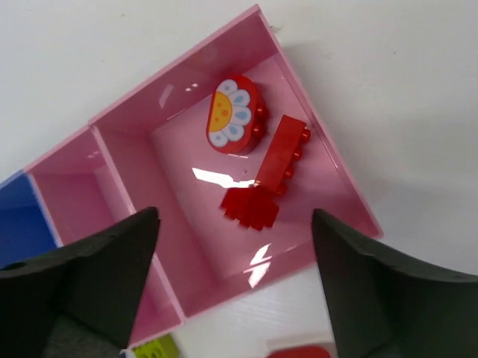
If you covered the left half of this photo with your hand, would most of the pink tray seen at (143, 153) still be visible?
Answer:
no
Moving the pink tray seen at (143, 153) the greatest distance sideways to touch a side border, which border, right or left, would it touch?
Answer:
right
